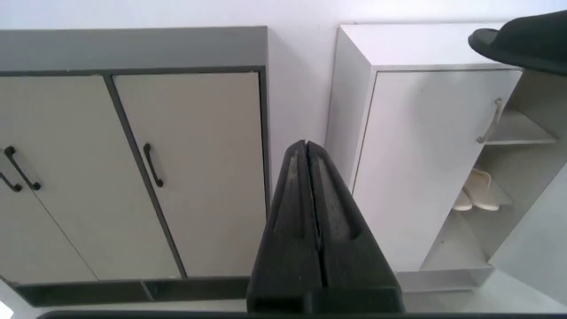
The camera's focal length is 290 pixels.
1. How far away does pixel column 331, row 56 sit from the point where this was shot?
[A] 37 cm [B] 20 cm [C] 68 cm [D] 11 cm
[C]
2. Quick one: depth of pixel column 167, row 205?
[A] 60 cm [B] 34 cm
[A]
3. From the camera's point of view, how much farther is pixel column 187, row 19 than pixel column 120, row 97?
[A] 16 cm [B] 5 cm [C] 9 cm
[A]
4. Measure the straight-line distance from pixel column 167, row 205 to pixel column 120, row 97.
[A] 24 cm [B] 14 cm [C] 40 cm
[A]
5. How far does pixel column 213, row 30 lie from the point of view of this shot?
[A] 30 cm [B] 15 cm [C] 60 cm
[C]
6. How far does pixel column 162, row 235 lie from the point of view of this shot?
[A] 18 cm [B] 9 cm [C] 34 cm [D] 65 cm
[D]
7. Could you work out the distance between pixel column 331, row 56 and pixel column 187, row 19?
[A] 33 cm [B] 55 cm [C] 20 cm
[A]
